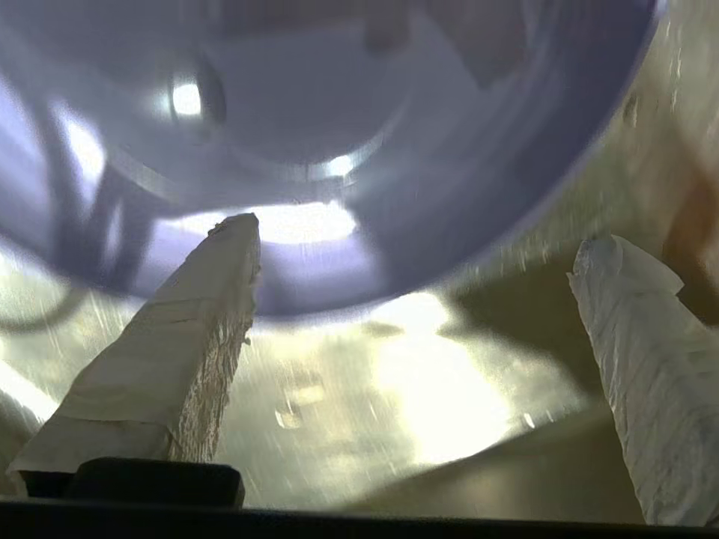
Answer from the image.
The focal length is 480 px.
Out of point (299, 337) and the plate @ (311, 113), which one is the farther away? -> point (299, 337)
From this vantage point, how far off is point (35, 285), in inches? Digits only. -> 7.5
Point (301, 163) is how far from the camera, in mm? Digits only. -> 180
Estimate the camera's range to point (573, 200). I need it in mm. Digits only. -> 195
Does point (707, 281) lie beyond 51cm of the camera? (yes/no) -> no
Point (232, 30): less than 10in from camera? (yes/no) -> yes
